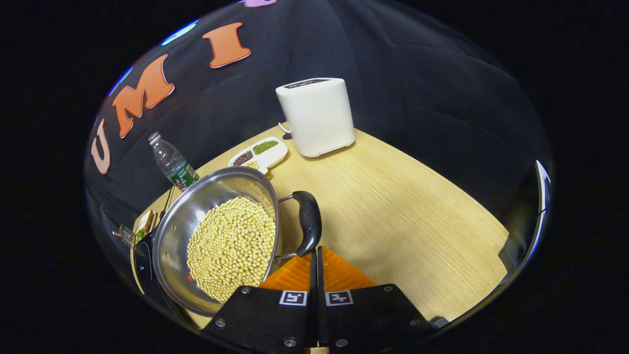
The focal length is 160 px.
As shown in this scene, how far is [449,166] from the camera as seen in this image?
0.496 metres

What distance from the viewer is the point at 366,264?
0.139 metres

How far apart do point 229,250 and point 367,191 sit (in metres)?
0.218

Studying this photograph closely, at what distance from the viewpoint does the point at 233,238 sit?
19.4 centimetres

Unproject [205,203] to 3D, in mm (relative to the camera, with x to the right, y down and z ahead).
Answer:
(-206, 48, 241)

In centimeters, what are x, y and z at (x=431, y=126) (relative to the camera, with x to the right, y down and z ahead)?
(46.5, -24.7, 46.6)

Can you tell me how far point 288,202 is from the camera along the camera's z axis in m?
0.230

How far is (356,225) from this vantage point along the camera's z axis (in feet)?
0.586

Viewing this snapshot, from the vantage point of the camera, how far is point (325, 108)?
222 mm

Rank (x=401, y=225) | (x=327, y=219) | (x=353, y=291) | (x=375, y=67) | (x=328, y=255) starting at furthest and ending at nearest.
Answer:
(x=375, y=67)
(x=327, y=219)
(x=401, y=225)
(x=328, y=255)
(x=353, y=291)

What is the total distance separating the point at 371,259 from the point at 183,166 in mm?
357

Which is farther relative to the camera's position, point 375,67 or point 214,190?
point 375,67

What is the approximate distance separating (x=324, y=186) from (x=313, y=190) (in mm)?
18

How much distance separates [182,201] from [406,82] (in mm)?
788

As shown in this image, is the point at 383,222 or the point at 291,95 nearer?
the point at 383,222

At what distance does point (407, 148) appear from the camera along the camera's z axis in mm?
606

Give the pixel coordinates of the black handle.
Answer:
(308,221)

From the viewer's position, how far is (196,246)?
0.640 ft

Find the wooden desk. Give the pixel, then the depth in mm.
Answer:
[403, 211], 173 mm
